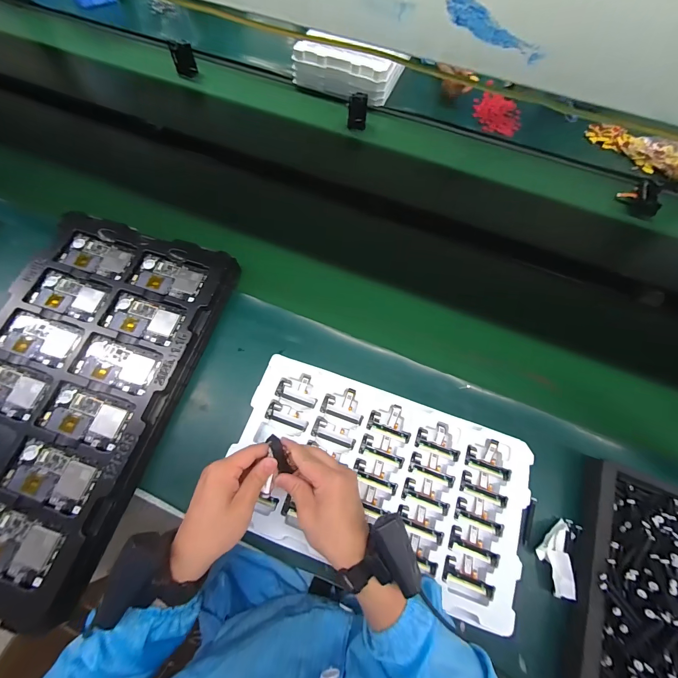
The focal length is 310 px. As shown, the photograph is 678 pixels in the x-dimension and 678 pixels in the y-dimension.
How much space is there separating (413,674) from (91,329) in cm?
61.7

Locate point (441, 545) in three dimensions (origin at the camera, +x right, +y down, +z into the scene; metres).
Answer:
(0.140, 0.281, 0.427)

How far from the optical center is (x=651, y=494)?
451mm

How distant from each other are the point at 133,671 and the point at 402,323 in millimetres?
610

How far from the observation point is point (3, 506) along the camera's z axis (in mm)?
422

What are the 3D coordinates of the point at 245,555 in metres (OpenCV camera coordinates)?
(-0.171, 0.394, 0.571)

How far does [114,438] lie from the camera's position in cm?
45.2

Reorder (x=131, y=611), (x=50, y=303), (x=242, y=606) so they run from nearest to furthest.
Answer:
1. (x=131, y=611)
2. (x=242, y=606)
3. (x=50, y=303)

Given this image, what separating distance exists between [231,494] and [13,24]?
63.90 inches

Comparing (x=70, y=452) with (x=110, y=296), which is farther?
(x=110, y=296)

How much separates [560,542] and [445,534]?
6.47 inches

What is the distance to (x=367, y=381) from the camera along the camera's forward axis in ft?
1.760

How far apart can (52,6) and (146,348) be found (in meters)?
1.294

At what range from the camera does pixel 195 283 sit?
54.4 cm

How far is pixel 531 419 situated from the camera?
0.512m

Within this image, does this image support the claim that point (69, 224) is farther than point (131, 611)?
Yes

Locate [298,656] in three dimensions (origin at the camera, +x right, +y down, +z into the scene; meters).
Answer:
(-0.042, 0.328, 0.323)

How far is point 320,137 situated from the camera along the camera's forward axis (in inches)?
32.77

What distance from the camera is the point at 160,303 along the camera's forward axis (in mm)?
527

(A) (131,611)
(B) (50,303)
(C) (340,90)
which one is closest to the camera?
(A) (131,611)

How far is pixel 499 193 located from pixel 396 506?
662 millimetres

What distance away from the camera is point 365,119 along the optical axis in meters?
0.789
